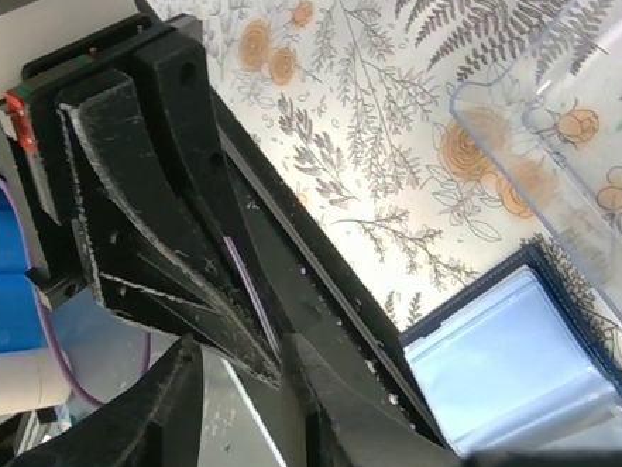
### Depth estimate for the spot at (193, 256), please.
201 mm

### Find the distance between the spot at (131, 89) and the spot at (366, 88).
251 mm

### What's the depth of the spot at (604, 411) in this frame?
292 mm

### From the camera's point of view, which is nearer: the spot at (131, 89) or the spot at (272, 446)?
The spot at (131, 89)

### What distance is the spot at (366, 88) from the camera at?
407 mm

